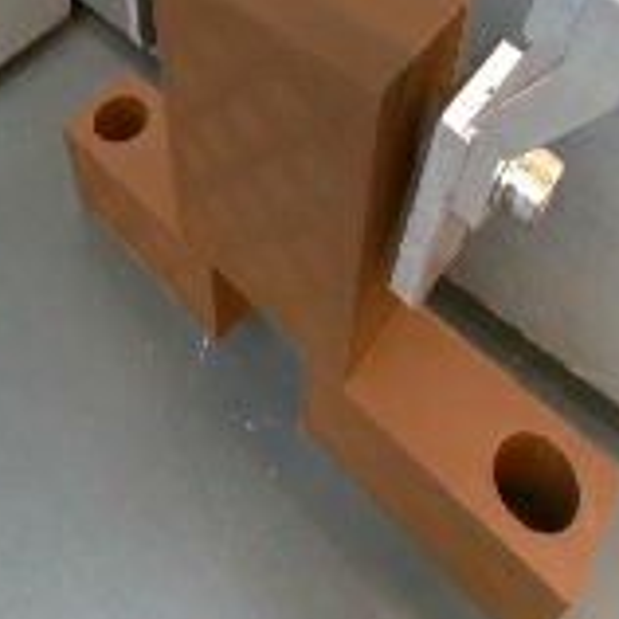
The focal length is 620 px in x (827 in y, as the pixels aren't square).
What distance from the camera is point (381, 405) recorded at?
0.16 meters

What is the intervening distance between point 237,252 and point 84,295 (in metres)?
0.07

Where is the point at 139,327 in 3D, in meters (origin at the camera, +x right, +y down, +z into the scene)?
(-0.056, 0.004, 0.200)

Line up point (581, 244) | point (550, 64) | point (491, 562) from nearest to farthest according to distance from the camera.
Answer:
point (550, 64)
point (491, 562)
point (581, 244)

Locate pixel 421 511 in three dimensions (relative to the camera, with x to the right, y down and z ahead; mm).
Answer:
(28, 38, 162)

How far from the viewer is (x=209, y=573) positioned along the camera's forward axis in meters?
0.17

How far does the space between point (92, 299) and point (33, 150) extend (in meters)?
0.07

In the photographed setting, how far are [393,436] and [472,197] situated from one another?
54 mm

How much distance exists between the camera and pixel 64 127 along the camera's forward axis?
19.9cm

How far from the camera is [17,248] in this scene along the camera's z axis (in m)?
0.21

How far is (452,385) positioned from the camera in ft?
0.53

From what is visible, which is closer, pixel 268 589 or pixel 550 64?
pixel 550 64

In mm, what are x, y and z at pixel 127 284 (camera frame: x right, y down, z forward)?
(-63, -7, 208)

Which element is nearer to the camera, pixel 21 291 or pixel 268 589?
pixel 268 589

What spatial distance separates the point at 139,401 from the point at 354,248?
92mm

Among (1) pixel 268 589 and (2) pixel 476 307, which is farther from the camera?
(2) pixel 476 307

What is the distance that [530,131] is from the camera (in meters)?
0.10

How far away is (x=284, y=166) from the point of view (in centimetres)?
12.8

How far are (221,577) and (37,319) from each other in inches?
3.57

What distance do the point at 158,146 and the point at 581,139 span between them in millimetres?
130

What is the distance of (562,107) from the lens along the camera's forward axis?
0.325 ft

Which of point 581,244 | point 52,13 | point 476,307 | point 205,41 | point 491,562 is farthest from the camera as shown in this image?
point 52,13

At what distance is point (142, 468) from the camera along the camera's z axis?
0.18m
